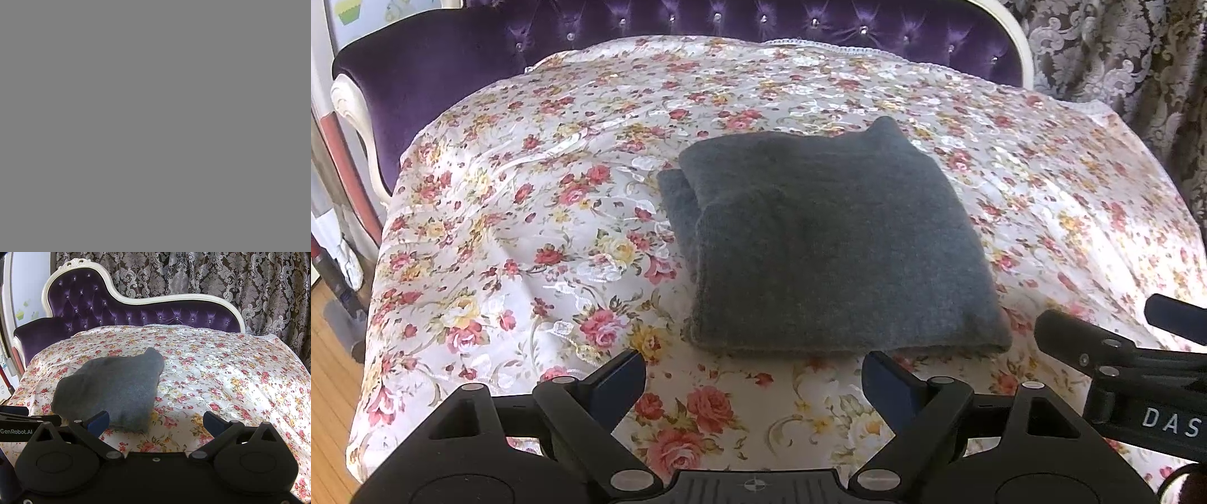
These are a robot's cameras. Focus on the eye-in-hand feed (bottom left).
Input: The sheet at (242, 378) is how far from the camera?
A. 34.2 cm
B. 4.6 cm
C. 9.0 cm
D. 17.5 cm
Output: A.
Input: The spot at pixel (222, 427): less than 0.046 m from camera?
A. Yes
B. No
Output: B.
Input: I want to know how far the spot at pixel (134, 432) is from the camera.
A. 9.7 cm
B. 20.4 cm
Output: B.
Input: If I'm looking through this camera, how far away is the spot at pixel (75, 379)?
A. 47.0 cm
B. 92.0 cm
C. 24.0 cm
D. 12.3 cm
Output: C.
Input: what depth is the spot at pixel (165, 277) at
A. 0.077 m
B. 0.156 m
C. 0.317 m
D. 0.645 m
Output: D.
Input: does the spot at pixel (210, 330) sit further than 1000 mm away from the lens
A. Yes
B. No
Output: B.
